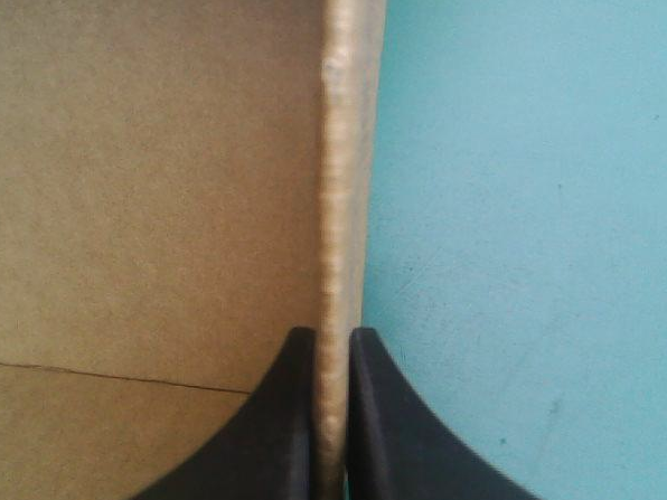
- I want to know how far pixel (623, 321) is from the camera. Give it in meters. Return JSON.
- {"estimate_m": 0.356}
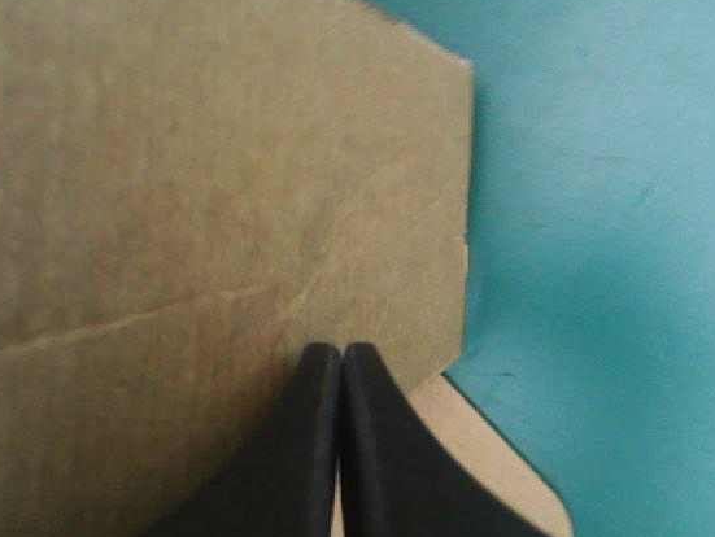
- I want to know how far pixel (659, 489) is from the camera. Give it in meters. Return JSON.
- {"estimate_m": 0.227}
